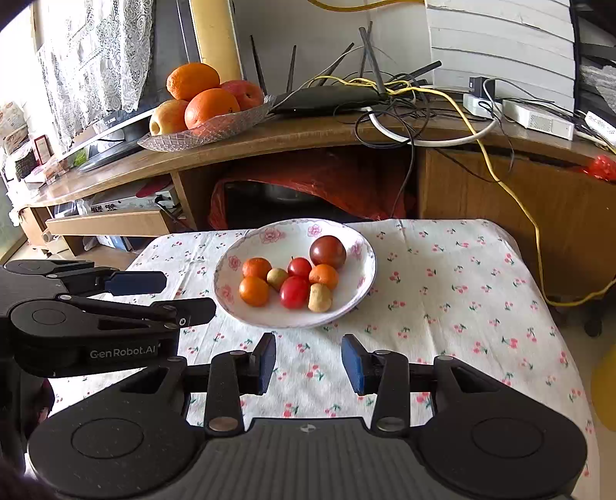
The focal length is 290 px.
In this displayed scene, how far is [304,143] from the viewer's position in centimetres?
35.2

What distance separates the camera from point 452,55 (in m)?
0.44

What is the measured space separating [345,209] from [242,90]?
0.849ft

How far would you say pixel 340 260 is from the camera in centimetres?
31.4

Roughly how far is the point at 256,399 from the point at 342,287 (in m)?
0.15

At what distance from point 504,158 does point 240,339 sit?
0.40m

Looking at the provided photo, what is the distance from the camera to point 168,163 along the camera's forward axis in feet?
1.28

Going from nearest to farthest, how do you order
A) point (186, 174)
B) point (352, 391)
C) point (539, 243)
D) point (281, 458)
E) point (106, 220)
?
point (281, 458) < point (352, 391) < point (539, 243) < point (186, 174) < point (106, 220)

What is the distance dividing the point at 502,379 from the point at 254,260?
0.28 meters

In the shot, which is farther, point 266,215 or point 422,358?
point 266,215

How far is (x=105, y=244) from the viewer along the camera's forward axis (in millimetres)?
782

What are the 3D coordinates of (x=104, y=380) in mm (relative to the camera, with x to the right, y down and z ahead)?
(-235, 125, 244)

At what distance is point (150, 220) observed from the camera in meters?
0.45

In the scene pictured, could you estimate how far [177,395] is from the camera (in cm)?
6.8

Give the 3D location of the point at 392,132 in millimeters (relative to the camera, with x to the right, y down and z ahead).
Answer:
(100, -169, 310)

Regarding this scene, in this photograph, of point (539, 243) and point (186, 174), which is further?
point (186, 174)

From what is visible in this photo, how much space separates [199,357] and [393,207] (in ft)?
1.29

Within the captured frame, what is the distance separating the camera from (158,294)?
1.134 feet

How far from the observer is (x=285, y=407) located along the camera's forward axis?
22.1 cm

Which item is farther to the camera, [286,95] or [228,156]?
[286,95]

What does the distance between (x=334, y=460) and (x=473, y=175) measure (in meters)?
0.39

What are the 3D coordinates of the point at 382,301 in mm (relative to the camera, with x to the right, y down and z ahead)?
(76, 33, 296)

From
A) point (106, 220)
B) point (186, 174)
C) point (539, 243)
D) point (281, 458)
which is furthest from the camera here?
point (106, 220)
